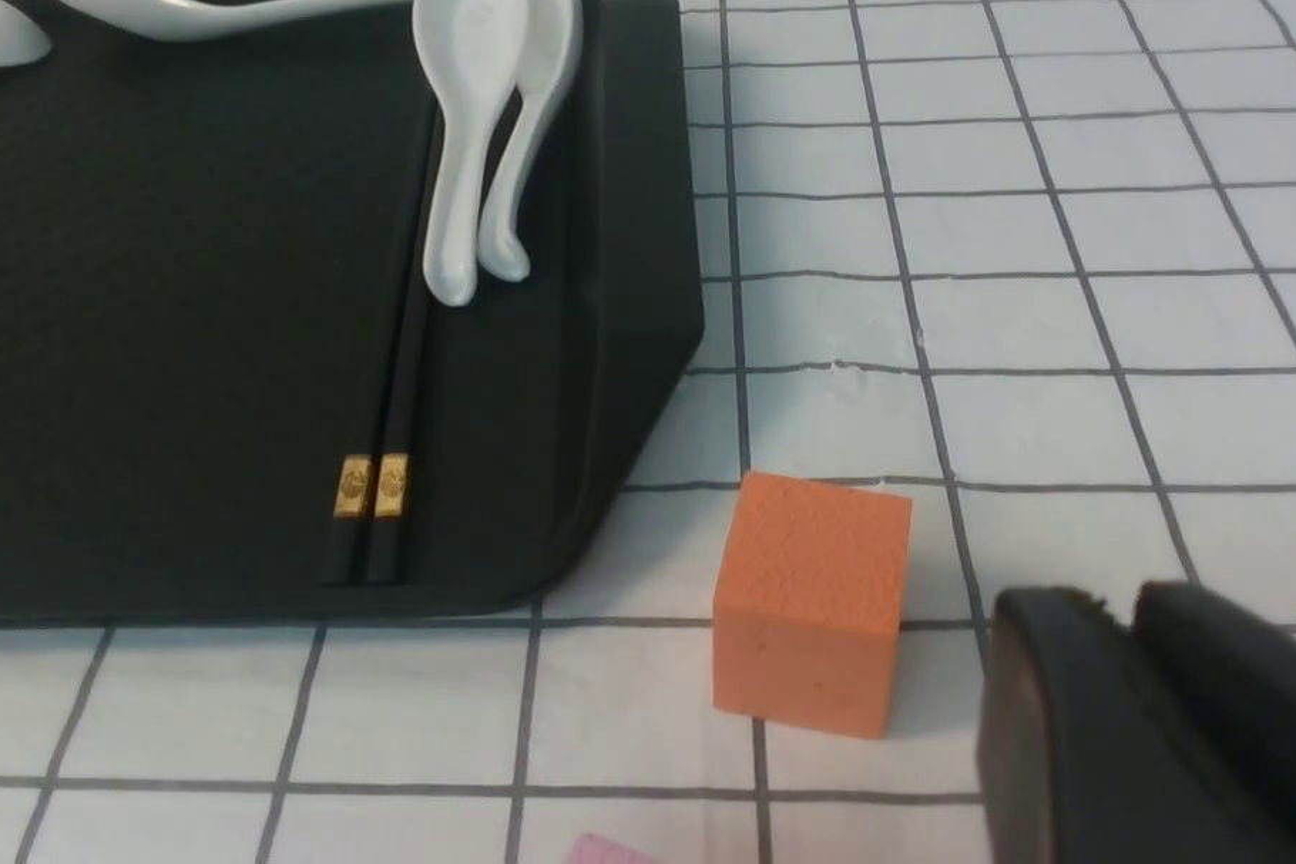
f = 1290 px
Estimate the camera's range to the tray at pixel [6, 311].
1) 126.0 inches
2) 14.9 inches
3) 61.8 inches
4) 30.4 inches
2

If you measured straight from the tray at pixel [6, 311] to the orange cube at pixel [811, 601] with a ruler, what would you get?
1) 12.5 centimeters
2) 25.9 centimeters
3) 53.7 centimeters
2

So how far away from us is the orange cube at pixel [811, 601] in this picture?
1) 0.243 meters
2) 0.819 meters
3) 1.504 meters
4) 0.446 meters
1

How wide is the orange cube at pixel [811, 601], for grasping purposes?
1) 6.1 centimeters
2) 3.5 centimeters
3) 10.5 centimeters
2

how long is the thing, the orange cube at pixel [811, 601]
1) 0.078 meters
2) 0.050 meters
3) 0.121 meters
2

